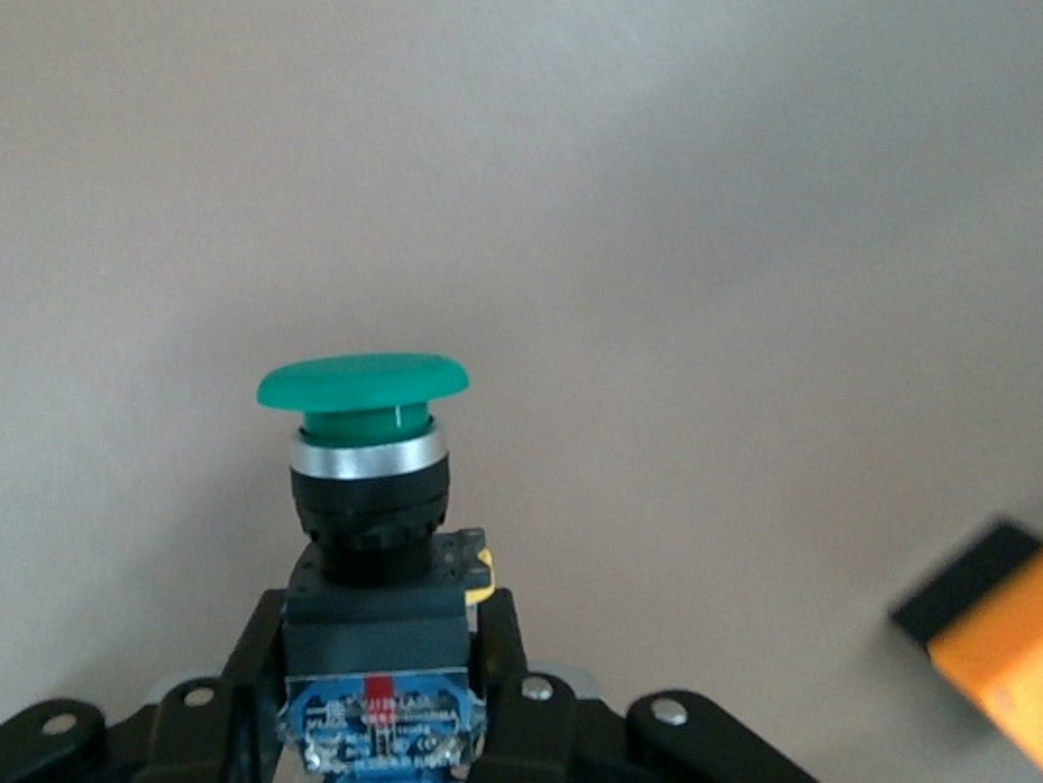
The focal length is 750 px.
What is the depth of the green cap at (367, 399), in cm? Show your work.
Actual size ≈ 3.6 cm
Edges: (271, 407), (458, 392)
Size in pixels = √((458 - 271)² + (407 - 392)²) = 188 px
Depth = focal length × actual size / size in pixels = 750 × 3.6 / 188 = 14.4 cm
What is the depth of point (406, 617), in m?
0.13
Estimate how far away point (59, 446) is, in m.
0.33
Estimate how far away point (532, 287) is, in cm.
32.0
